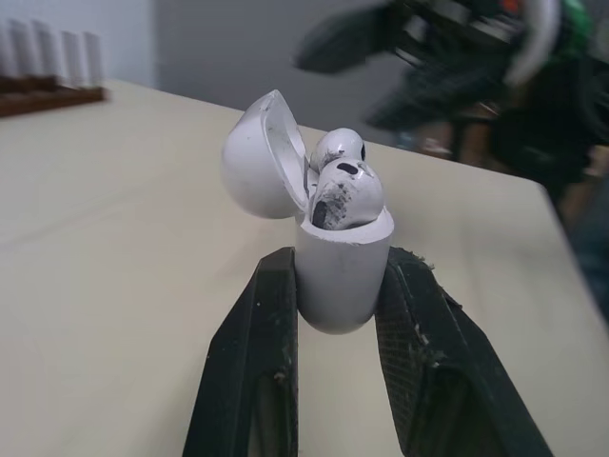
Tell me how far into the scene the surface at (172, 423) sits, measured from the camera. 144 mm from the camera.
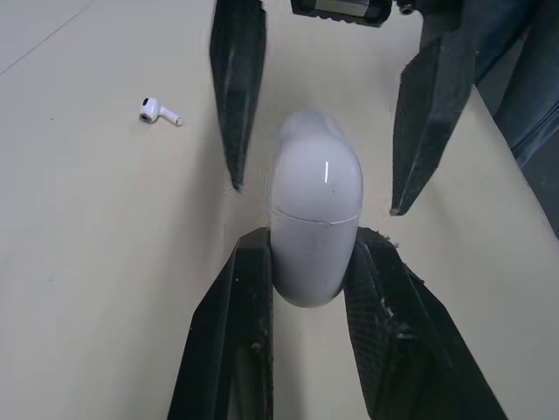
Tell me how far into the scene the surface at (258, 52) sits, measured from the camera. 101 mm from the camera.
